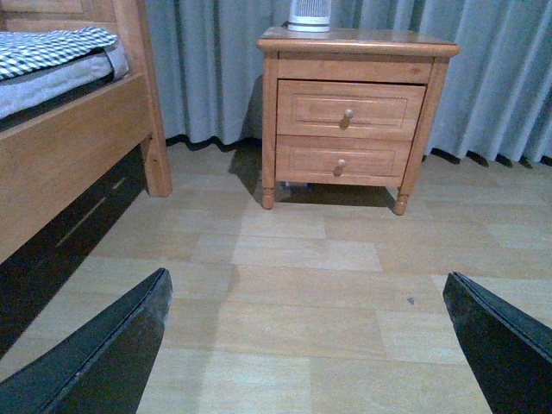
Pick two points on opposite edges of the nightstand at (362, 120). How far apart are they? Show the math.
Real size ~ 43.9 cm
Opposite edges: (263, 116), (432, 124)
Size in the image = sqrt((432 - 263)**2 + (124 - 116)**2) = 169 px
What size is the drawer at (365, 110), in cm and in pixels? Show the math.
Real size ~ 36.3 cm
Opposite edges: (278, 106), (418, 113)
Size in the image = sqrt((418 - 278)**2 + (113 - 106)**2) = 140 px
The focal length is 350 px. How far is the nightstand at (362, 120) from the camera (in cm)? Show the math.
Depth = focal length * real size / size in the image = 350 * 43.9 / 169 = 90.9 cm
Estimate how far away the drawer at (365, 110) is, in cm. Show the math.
Depth = focal length * real size / size in the image = 350 * 36.3 / 140 = 90.7 cm
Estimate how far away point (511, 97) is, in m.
1.234
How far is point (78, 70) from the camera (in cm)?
68.4
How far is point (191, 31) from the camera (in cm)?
113.1
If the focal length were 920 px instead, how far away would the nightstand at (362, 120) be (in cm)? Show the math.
Depth = focal length * real size / size in the image = 920 * 43.9 / 169 = 239.0 cm
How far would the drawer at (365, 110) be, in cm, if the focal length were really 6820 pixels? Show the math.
Depth = focal length * real size / size in the image = 6820 * 36.3 / 140 = 1768.3 cm
